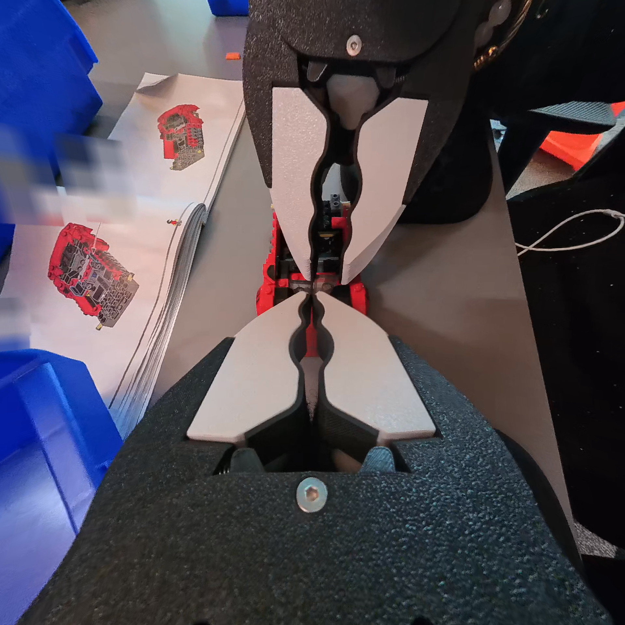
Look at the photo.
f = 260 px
Along the camera's optical axis, how much farther is the spot at [438, 314] than the spot at [179, 532]? A rough figure will do.
Answer: 14 cm
Along the camera's optical axis, how much farther is the spot at [565, 540] than the spot at [340, 348]? A rough figure will do.
Answer: 3 cm
Along the camera's optical axis, how much farther is the spot at [547, 327] than the spot at [391, 16]? A rough figure will do.
Answer: 11 cm
What's the z-distance of the spot at [620, 33] from the camera? A rough figure will do.
Answer: 19 cm
Estimate, in the real 3D scene, the distance from the spot at [620, 33] to the spot at [565, 540]. A rough figure will do.
Answer: 33 cm
